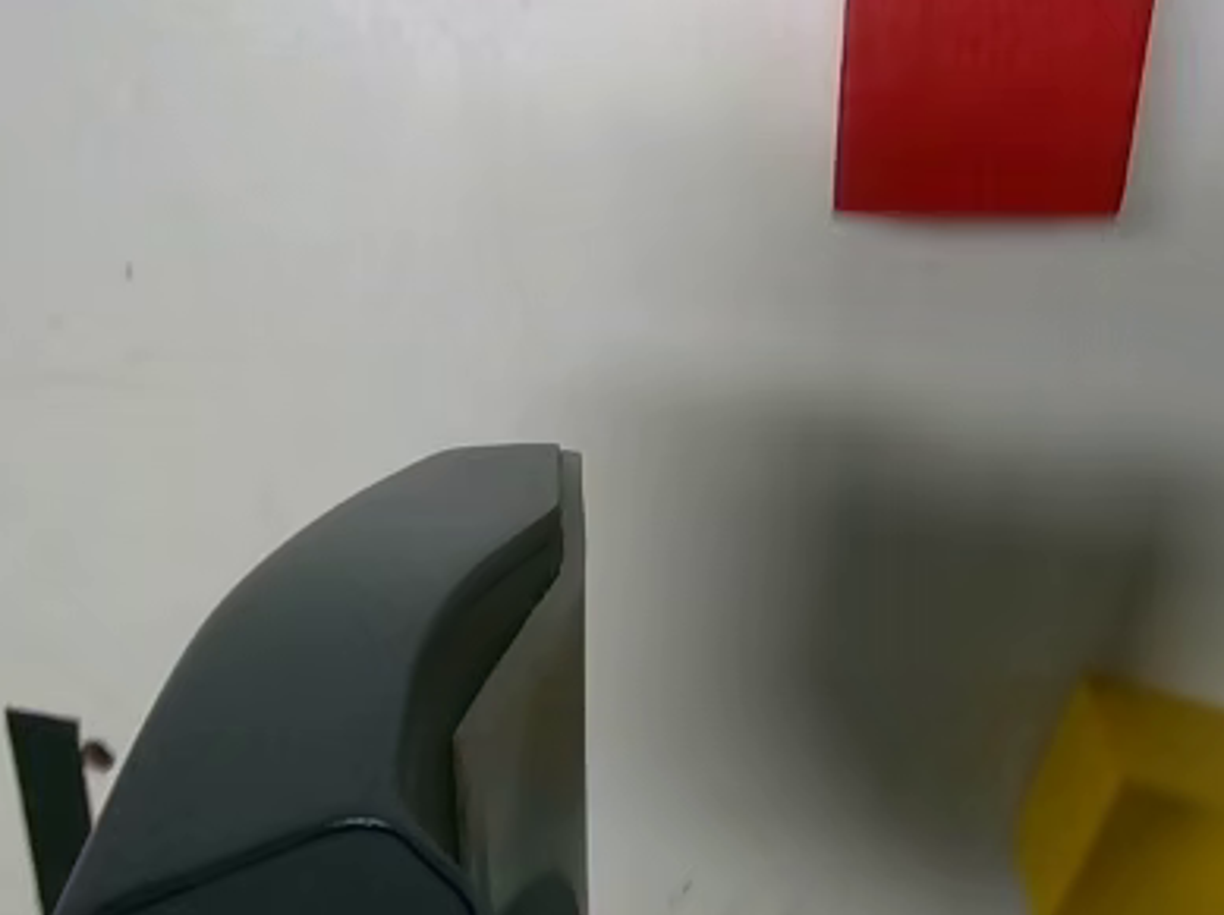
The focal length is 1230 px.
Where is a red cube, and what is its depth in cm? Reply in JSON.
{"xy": [999, 17], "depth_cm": 18.6}
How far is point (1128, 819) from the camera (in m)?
0.215
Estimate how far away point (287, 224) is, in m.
0.232
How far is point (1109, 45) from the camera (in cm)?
18.4
